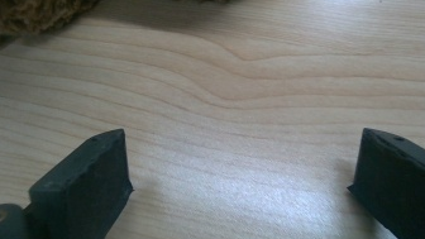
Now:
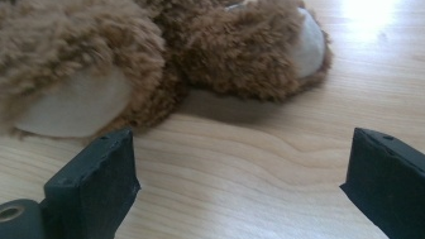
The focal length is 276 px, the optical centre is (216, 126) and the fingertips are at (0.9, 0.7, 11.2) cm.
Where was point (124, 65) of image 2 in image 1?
out of view
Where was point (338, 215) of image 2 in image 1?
[281, 135]
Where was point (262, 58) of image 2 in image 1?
out of view
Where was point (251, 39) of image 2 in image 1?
out of view
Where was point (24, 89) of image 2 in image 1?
out of view
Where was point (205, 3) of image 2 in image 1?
out of view
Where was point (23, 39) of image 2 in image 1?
out of view
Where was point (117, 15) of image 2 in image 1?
out of view
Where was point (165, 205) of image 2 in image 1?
[58, 129]
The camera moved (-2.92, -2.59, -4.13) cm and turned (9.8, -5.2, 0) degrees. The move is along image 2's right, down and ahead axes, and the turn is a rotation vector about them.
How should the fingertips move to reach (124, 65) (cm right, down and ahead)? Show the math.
Same point in image 1: out of view, so can't triangulate
Estimated depth ≈ 14.8 cm
Right of the camera = (x - centre x) * depth / focal length = (124 - 216) * 14.8 / 276 = -4.9 cm
Down from the camera = (y - centre y) * depth / focal length = (65 - 126) * 14.8 / 276 = -3.3 cm
From the fingertips = (right, down, depth) - fingertips = (-4.9, -3.3, 14.8) - (0.9, 0.7, 11.2) = (-5.8, -4.0, 3.6) cm
Between the fingers? no
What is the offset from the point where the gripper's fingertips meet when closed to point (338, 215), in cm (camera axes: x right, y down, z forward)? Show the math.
Same point in image 1: (281, 135)
Lens distortion: small
Without the rotation = (281, 135) rotated by (-9.8, 5.2, 0) degrees = (310, 184)
Parallax in y = 184 - 215 = -31 px
Pixels from centre = 184 - 126 = 58 px
Depth = (focal length * move down - pixels from centre * move ahead) / parallax = (276 * (-2.59) - 58 * (-4.13)) / (-31) = (-714.84 - (-239.54)) / (-31) = -475.3 / (-31) = 15.3 cm
Right of the camera = (x - centre x) * depth / focal length = (338 - 216) * 15.3 / 276 = 6.8 cm
Down from the camera = (y - centre y) * depth / focal length = (215 - 126) * 15.3 / 276 = 4.9 cm
From the fingertips = (right, down, depth) - fingertips = (6.8, 4.9, 15.3) - (0.9, 0.7, 11.2) = (5.9, 4.2, 4.1) cm
Between the fingers? no
